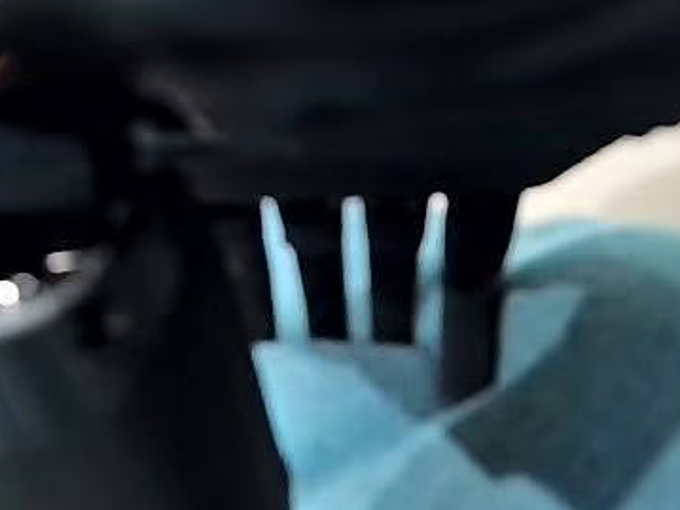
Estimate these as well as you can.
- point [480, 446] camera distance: 109 millimetres
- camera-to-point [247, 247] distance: 114 millimetres
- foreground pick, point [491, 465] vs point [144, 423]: point [144, 423]
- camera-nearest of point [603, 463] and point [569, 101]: point [569, 101]
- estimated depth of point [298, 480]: 114 millimetres
